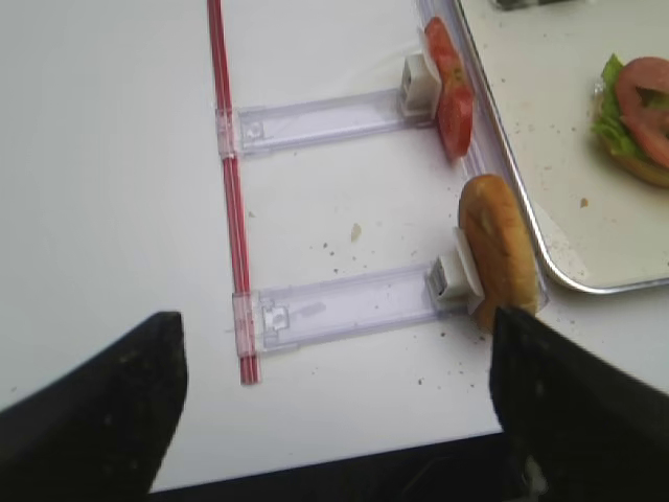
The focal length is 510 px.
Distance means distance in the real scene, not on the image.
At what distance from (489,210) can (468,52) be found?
184 millimetres

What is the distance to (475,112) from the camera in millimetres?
364

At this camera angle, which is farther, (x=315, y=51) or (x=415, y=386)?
(x=315, y=51)

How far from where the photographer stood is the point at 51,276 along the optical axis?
1.087 feet

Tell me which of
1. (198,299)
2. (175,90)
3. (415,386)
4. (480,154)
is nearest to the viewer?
(415,386)

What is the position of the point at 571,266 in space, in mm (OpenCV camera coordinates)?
(147, 25, 322)

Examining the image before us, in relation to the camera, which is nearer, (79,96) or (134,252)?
(134,252)

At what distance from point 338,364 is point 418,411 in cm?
5.3

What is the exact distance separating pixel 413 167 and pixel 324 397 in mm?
162

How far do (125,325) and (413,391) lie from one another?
0.585 ft

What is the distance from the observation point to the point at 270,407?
296 mm

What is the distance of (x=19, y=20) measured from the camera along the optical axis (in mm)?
415

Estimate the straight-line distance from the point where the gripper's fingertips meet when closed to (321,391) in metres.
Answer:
0.190

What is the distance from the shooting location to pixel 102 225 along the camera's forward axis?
34.4cm

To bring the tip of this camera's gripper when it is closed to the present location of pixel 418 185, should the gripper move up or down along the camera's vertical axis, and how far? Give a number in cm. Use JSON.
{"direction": "up", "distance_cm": 5.6}

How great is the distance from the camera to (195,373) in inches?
11.99

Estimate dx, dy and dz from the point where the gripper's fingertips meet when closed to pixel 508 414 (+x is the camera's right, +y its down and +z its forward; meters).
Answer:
(0.036, 0.013, -0.009)

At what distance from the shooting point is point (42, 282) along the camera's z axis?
330 millimetres

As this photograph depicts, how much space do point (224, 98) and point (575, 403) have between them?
0.343m

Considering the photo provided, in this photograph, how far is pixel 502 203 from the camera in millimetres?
245

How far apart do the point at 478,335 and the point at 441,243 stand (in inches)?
2.43

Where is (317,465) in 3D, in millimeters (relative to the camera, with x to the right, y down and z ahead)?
(-10, 132, 284)

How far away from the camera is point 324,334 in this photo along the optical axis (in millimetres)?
311

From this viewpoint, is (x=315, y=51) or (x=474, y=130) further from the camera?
(x=315, y=51)

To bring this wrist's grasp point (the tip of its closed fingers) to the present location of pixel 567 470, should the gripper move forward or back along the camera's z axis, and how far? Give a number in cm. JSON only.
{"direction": "back", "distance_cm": 3.4}

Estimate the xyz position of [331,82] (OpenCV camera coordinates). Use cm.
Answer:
(-0.3, -10.8, 38.4)

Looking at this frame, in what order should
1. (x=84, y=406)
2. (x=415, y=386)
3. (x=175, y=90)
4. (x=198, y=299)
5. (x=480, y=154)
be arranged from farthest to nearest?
(x=175, y=90), (x=480, y=154), (x=198, y=299), (x=415, y=386), (x=84, y=406)
